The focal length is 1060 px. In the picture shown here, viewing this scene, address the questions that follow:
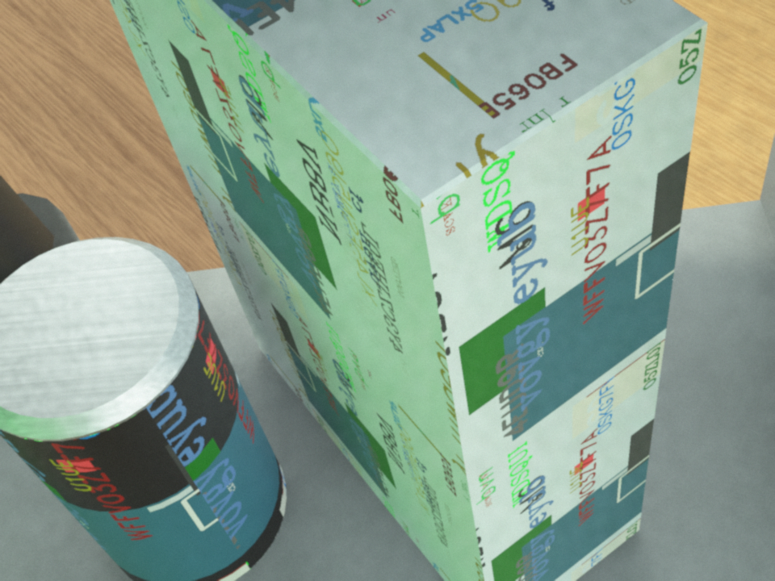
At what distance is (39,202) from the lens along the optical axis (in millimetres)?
739

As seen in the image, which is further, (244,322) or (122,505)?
(244,322)

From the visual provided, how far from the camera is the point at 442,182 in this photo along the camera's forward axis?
0.169 m

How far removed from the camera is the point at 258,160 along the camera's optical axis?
242 millimetres

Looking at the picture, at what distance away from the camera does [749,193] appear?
201.1cm

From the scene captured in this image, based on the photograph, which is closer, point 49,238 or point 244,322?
point 244,322

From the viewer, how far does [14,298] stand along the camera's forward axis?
295 mm

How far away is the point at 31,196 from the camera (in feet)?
2.424

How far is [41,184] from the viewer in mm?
944

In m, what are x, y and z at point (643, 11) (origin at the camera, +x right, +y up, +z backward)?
(0.045, 0.049, -0.186)

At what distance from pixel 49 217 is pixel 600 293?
0.578 metres

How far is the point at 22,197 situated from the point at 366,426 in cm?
49.3

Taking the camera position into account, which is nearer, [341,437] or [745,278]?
[341,437]

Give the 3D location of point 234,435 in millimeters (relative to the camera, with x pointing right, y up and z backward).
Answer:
(-46, -44, -320)

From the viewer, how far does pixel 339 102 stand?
0.600ft

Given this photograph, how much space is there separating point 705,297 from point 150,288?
22.1 centimetres

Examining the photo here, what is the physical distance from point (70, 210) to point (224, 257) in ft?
1.958
